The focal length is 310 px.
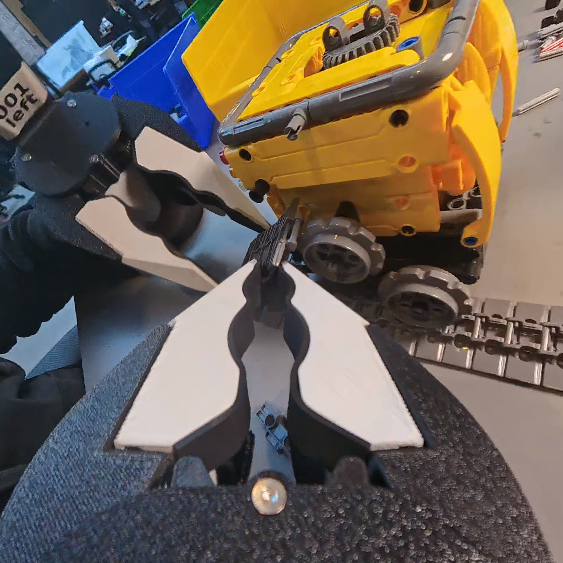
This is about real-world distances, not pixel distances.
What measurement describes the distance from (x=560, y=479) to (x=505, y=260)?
9.8 cm

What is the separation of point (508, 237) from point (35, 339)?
670 mm

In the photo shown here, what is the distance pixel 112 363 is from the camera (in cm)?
26.9

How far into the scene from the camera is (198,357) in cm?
8.2

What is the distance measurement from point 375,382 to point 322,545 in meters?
0.039

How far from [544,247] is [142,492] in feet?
0.643

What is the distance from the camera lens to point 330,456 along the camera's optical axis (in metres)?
0.069

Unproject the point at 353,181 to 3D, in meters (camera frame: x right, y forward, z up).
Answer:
(0.029, 0.132, 0.040)

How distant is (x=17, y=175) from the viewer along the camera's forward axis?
7.45 inches

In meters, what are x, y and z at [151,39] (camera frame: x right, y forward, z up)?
(-1.582, 3.830, 2.877)

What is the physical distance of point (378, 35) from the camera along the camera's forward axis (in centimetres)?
12.3

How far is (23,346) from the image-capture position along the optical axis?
20.52 inches

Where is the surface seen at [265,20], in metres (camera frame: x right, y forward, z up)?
(-0.030, 0.533, 0.426)

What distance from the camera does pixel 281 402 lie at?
0.175 metres

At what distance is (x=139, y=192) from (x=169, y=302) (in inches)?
4.23

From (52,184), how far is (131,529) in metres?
0.204

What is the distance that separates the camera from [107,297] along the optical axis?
343mm

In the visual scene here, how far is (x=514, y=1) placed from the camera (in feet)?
0.979
